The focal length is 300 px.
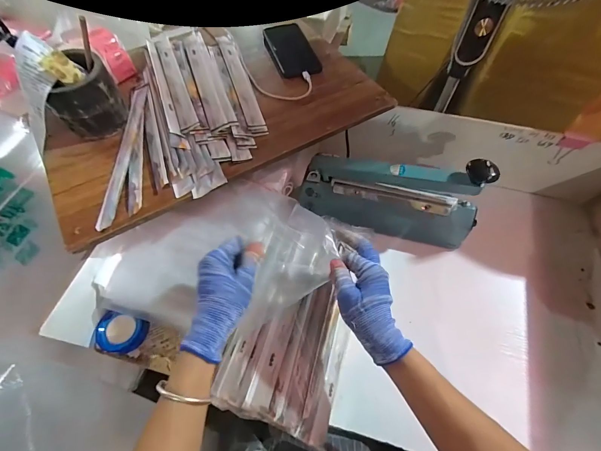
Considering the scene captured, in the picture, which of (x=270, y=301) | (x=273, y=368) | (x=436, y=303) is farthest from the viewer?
(x=436, y=303)

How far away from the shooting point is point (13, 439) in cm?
27.4

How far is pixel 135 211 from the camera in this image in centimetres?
40.2

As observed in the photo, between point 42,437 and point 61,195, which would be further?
point 61,195

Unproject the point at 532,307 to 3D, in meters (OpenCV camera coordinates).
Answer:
(0.386, 0.137, 0.499)

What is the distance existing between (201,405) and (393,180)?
0.417 m

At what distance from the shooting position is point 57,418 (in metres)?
0.329

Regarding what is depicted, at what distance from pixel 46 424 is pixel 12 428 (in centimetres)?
3.9

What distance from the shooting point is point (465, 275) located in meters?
0.523

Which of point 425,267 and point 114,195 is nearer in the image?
point 114,195

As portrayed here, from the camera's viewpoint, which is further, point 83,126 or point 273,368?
point 83,126

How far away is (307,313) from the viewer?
437 mm

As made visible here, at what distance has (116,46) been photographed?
535 mm

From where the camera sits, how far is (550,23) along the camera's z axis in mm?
947

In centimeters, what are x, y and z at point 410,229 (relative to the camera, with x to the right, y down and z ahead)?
(20.0, 0.7, 54.6)

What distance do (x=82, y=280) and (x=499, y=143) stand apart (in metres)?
0.719

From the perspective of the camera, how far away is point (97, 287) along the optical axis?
440mm

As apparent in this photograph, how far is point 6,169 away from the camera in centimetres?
73.1

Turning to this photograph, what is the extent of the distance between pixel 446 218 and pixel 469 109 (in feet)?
3.388

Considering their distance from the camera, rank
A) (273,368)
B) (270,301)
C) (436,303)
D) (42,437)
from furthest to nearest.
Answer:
(436,303)
(270,301)
(273,368)
(42,437)

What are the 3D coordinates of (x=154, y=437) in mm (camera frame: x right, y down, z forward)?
(-132, 193, 272)

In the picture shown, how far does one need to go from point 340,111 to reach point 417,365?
1.314 ft

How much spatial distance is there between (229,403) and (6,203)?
779 mm
